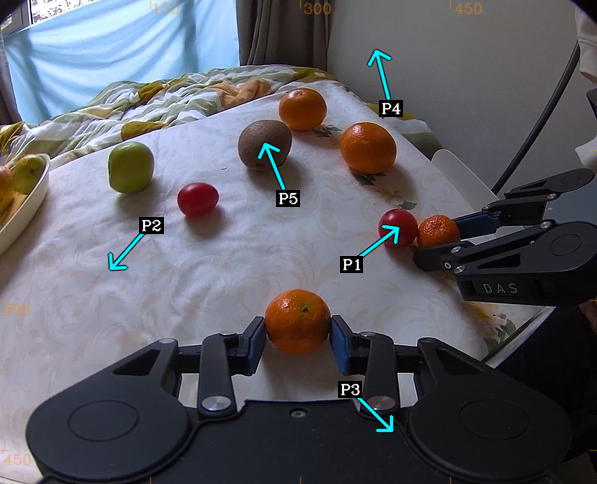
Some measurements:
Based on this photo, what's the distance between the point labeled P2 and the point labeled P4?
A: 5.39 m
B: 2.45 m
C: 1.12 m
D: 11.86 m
C: 1.12 m
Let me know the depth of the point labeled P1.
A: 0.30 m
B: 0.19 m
B: 0.19 m
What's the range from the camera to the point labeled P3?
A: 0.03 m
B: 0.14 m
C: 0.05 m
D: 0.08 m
C: 0.05 m
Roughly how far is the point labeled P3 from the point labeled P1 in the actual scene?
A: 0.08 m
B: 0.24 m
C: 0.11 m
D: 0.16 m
D: 0.16 m
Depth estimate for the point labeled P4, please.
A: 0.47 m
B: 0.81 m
B: 0.81 m
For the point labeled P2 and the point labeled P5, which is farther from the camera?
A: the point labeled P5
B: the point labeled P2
A: the point labeled P5
